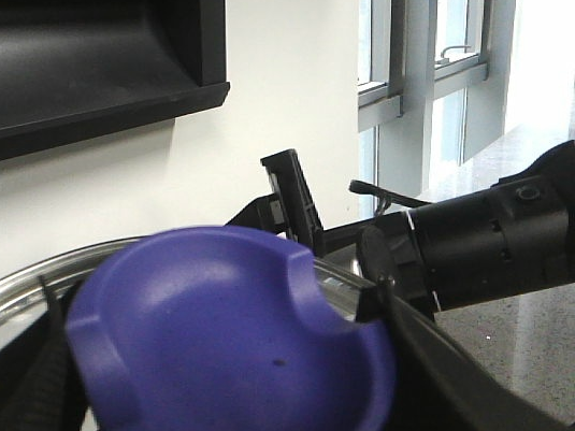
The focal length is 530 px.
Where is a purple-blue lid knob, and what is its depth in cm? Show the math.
Position in the image: (207, 342)
Edges: (69, 338), (387, 338)
Apparent size = 387 − 69 = 318 px
Physical size ≈ 5.3 cm
Distance from the camera = focal length × physical size ÷ apparent size = 530 × 5.3 ÷ 318 = 8.8 cm
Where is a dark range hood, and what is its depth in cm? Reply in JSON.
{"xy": [31, 43], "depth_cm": 40.2}
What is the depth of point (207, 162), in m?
0.597
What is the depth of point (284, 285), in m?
0.101
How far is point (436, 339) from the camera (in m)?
0.090
